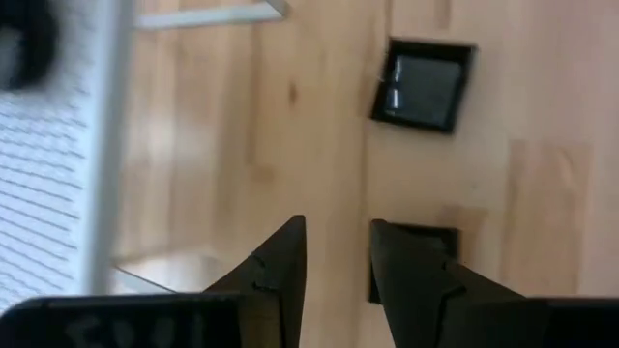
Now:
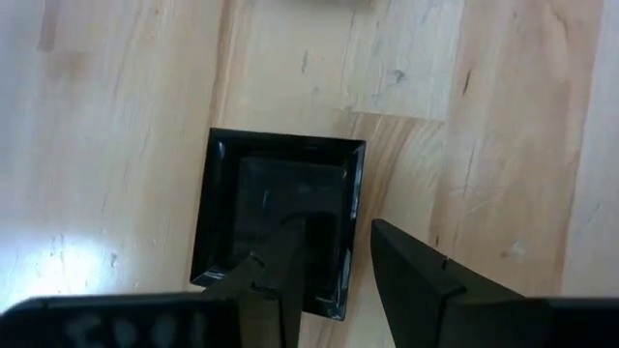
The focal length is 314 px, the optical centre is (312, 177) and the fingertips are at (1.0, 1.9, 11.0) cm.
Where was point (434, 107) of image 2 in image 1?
[496, 203]
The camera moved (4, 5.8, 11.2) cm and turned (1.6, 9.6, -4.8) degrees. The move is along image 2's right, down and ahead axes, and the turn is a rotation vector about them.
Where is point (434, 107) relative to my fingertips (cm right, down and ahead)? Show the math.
Match in image 1: (496, 203)
Lens distortion: small
Corrected for the turn = (496, 203) rotated by (-1.6, -9.6, 4.8) degrees = (429, 222)
Parallax in y = 222 - 107 = 115 px
Pixels from centre = 222 - 177 = 45 px
Depth = (focal length · move down - pixels from centre · move ahead) / parallax = (314 · 5.8 - 45 · 11.2) / 115 = (1821.2 - 504) / 115 = 1317.2 / 115 = 11.5 cm
Right of the camera = (x - centre x) · depth / focal length = (434 - 312) · 11.5 / 314 = 4.5 cm
Down from the camera = (y - centre y) · depth / focal length = (107 - 177) · 11.5 / 314 = -2.6 cm
From the fingertips = (right, down, depth) - fingertips = (4.5, -2.6, 11.5) - (1.0, 1.9, 11.0) = (3.5, -4.5, 0.5) cm
Is that point where the fingertips would close? no
